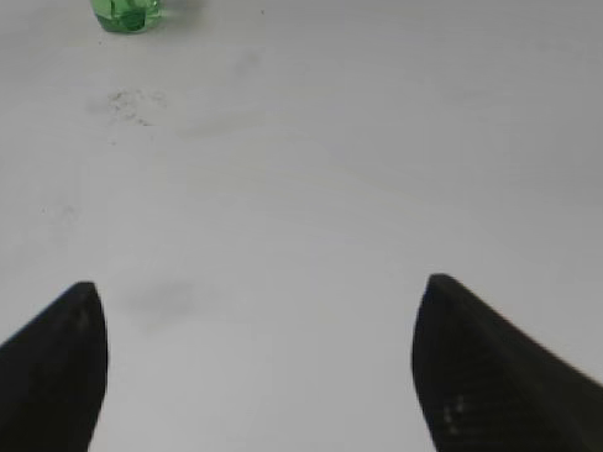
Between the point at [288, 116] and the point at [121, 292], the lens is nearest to the point at [121, 292].
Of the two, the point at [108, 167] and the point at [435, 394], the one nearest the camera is the point at [435, 394].
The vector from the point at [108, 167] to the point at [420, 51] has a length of 26.9 cm.
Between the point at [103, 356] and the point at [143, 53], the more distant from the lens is the point at [143, 53].
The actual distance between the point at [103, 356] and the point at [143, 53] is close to 44.0 cm.
